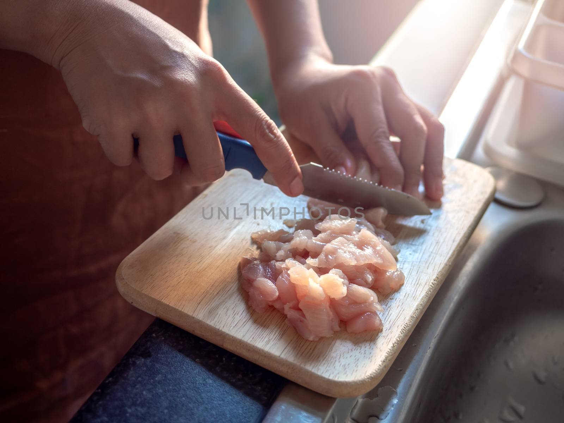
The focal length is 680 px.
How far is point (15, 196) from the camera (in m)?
0.47
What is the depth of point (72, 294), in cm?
52.0
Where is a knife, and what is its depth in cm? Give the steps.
Position in the image: (316, 181)
Edges: (134, 140), (429, 213)
Size in the image = √((429 − 134)² + (213 − 140)²) = 304 px
True size ≈ 22.3 cm
Distance from the camera = focal length × true size / size in the image = 680 × 22.3 / 304 = 49.9 cm
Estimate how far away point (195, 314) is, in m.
0.42
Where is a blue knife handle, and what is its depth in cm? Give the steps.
Position in the image: (231, 153)
Edges: (133, 139), (262, 162)
Size in the image = √((262 − 133)² + (162 − 139)²) = 131 px
True size ≈ 9.2 cm
Distance from the camera = focal length × true size / size in the image = 680 × 9.2 / 131 = 47.8 cm
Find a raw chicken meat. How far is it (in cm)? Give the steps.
Position in the image: (324, 275)
Edges: (241, 278), (400, 271)
Size in the image = √((400 − 241)² + (278 − 271)²) = 159 px
True size ≈ 10.2 cm
Distance from the camera = focal length × true size / size in the image = 680 × 10.2 / 159 = 43.6 cm
